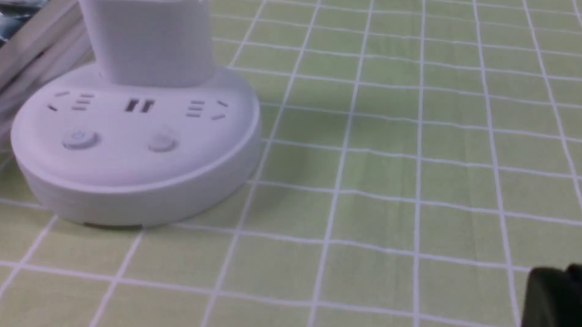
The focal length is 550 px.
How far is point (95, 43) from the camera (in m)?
0.320
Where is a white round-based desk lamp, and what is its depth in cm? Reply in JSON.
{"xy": [136, 132], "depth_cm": 30.1}
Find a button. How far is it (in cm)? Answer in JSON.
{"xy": [79, 138], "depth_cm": 29.1}
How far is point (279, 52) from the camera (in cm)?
43.1
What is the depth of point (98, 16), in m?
0.305
